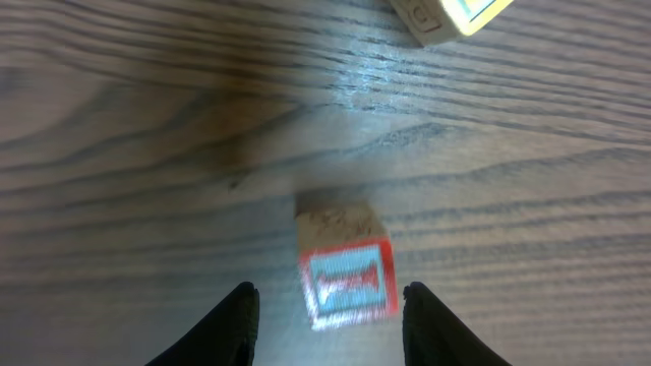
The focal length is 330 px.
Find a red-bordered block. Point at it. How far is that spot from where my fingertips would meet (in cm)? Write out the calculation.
Where the fingertips would meet: at (323, 300), depth ≈ 9.5 cm
Red-bordered block: at (347, 270), depth ≈ 10.1 cm
Ahead = object depth - fingertip depth = 10.1 - 9.5 = 0.6 cm
Right of the fingertips ≈ 0.7 cm
Down from the fingertips ≈ -0.7 cm
Total distance = sqrt(ahead^2 + right^2 + down^2) = sqrt(0.6^2 + 0.7^2 + (-0.7)^2) = 1.2 cm
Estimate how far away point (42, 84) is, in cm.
10.7
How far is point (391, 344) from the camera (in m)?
0.15
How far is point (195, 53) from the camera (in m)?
0.11
